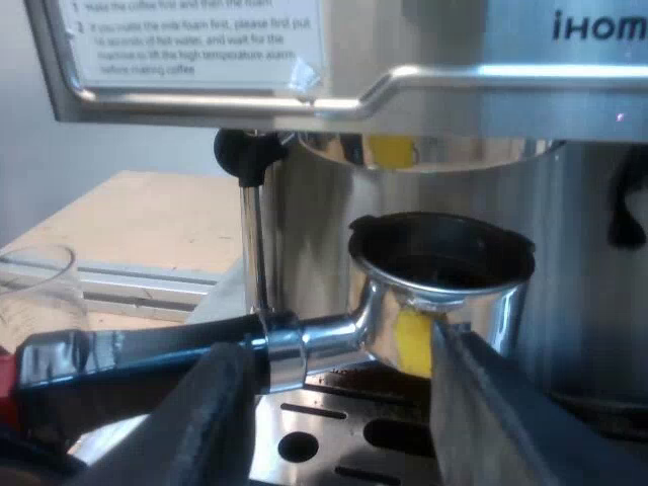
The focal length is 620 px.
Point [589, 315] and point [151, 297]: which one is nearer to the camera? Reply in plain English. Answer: That would be point [589, 315].
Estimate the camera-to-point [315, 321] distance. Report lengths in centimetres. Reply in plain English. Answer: 21.2cm.
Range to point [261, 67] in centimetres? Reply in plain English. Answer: I'd estimate 15.5cm.
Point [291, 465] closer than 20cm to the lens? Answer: No
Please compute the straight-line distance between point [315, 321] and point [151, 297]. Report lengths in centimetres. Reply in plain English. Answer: Close to 29.7cm.
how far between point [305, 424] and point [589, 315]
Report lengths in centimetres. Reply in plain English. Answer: Approximately 14.2cm.
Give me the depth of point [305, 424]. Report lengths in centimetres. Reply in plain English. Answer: That's 29.9cm.
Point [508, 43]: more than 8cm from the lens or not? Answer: Yes
